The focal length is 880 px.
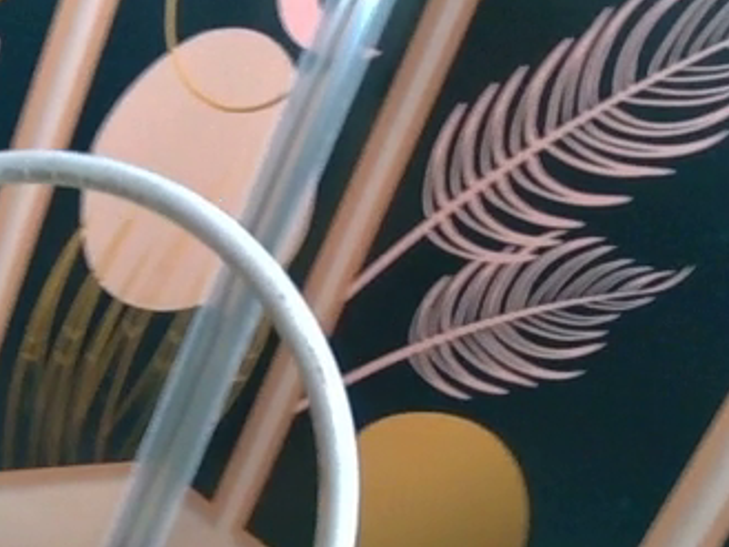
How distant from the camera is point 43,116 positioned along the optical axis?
60.1 cm

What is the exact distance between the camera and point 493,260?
72.0 cm

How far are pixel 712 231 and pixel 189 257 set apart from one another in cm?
41.8

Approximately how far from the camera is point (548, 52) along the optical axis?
0.716 metres

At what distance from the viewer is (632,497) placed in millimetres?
644

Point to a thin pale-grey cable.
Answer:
(335, 439)

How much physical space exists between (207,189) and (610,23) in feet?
1.119

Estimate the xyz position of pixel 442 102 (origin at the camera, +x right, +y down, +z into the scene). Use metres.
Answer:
(0.061, -0.139, 0.758)

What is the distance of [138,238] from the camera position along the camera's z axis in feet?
2.362

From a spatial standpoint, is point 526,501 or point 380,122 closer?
point 526,501

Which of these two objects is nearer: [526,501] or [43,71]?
[43,71]

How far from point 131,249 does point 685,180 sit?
422 millimetres

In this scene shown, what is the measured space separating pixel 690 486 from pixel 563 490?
3.47 inches

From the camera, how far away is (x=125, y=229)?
27.71 inches

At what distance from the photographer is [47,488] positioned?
75.1 cm

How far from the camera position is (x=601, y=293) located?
2.208 feet

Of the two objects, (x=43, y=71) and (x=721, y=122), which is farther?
(x=721, y=122)

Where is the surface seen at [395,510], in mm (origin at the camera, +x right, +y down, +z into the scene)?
(26, 201, 737)
